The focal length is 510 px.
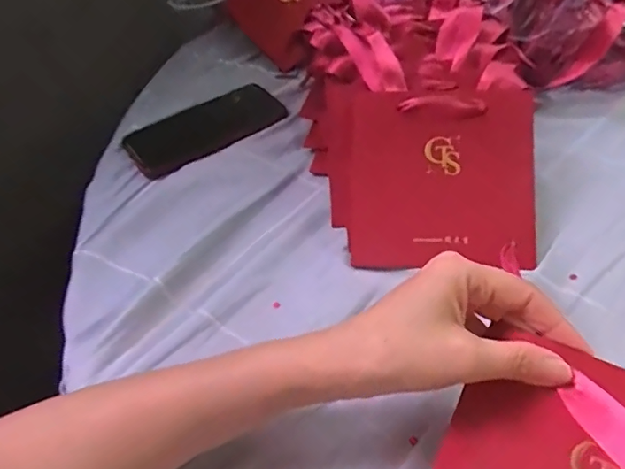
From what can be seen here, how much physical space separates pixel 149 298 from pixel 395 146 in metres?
0.222

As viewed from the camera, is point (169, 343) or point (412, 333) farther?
point (169, 343)

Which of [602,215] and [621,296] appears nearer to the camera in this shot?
[621,296]

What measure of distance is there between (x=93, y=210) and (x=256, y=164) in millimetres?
156

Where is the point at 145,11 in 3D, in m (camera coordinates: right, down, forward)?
(-0.276, -0.370, 0.836)

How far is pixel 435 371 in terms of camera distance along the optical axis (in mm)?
237

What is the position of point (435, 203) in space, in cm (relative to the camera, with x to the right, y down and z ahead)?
(9.7, -2.5, 39.5)

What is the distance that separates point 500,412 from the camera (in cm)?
25.4

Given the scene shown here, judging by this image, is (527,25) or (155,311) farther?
(527,25)

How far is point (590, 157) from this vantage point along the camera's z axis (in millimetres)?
467

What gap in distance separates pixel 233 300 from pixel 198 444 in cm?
12.9

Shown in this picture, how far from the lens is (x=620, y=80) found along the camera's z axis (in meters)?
0.530

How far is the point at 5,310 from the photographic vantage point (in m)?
0.650

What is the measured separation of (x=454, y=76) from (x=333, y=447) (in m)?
0.304

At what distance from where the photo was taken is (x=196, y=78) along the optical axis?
629mm

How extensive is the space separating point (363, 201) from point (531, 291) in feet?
0.580

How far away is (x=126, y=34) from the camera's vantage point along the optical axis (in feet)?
2.618

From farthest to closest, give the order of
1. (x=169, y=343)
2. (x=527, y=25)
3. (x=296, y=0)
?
(x=296, y=0), (x=527, y=25), (x=169, y=343)

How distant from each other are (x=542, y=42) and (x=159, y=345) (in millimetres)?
475

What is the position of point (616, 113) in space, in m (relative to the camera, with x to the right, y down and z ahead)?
(0.306, -0.121, 0.508)

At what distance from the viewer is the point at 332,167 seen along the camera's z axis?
442mm

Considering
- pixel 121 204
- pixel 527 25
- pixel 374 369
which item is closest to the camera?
pixel 374 369

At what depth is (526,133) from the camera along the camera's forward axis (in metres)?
0.390
